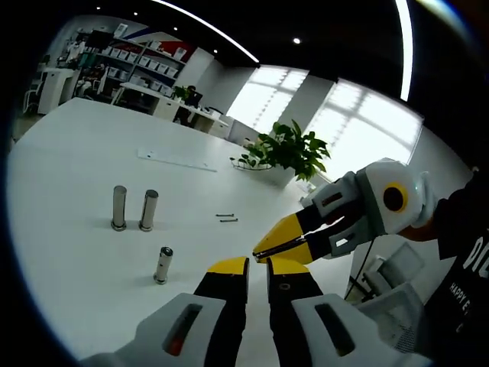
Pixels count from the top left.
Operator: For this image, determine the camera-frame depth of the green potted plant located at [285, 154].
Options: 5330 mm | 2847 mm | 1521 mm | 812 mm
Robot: 812 mm
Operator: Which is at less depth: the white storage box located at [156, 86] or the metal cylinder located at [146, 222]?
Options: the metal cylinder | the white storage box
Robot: the metal cylinder
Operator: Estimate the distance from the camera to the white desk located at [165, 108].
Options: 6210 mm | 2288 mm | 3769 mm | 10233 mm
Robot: 2288 mm
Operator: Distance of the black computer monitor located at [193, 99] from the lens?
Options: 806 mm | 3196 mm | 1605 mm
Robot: 3196 mm
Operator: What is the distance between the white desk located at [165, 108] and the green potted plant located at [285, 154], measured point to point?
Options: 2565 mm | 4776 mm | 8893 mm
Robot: 2565 mm
